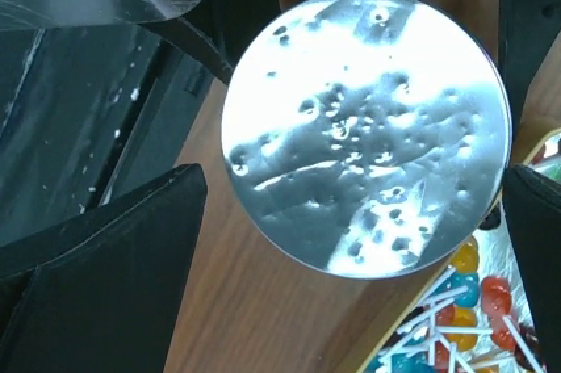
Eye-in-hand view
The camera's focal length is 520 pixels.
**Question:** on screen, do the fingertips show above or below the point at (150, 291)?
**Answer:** Above.

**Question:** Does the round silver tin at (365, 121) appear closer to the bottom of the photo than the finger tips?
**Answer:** No.

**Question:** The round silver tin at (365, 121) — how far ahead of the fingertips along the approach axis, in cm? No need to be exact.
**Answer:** 1 cm.

